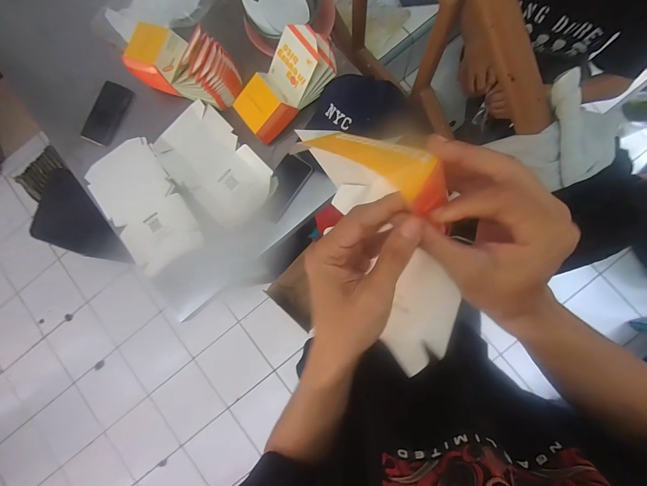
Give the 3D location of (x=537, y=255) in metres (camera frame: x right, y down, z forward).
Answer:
(0.138, 0.008, 0.189)

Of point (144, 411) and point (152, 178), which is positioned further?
point (144, 411)

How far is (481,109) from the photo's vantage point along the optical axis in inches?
29.26

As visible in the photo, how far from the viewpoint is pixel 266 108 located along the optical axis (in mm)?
622

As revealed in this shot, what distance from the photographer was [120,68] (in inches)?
28.84

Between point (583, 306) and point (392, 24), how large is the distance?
1.603 m

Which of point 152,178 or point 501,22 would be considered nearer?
point 501,22

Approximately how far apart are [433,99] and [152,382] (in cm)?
180.3

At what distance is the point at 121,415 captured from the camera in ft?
4.721

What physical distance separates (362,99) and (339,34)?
289 millimetres

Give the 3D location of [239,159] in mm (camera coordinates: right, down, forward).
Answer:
(-191, -189, 658)

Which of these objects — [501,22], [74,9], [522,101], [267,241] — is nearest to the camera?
[501,22]

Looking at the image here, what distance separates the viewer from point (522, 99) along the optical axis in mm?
418

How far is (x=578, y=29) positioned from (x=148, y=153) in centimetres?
109.1

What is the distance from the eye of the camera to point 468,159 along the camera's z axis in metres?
0.194

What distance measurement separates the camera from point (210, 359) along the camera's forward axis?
145.5 centimetres

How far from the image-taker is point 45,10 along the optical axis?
76.5cm

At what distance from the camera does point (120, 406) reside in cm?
144.9

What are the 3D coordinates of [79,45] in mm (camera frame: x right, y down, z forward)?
(-635, -514, 754)

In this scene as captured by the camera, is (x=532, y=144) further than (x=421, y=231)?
Yes

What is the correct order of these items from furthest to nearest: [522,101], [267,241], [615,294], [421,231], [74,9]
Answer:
[615,294], [74,9], [267,241], [522,101], [421,231]

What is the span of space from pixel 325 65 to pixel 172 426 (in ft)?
5.642

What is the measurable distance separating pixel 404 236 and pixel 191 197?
596 millimetres
